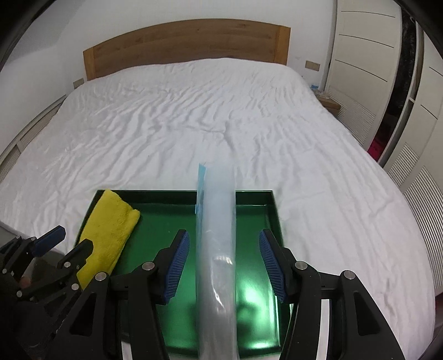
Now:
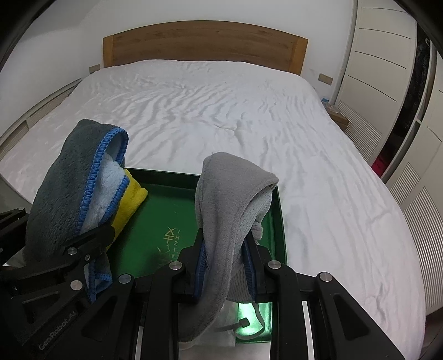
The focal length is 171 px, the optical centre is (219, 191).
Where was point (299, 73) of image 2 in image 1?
[285, 63]
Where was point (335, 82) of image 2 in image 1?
[323, 67]
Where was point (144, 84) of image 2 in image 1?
[128, 93]
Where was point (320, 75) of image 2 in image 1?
[307, 62]
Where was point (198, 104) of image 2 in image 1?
[184, 108]
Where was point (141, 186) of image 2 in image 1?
[133, 207]
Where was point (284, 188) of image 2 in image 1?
[281, 192]
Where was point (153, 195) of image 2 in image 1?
[145, 216]
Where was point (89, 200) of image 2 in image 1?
moved
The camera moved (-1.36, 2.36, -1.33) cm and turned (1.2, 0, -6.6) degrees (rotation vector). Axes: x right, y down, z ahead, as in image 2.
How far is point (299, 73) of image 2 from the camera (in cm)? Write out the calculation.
Same point in image 1: (285, 63)
Lens distortion: too large to triangulate
Depth ≈ 100.7 cm
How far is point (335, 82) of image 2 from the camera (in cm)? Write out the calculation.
Same point in image 1: (323, 67)
Lens distortion: too large to triangulate
Depth ≈ 100.5 cm
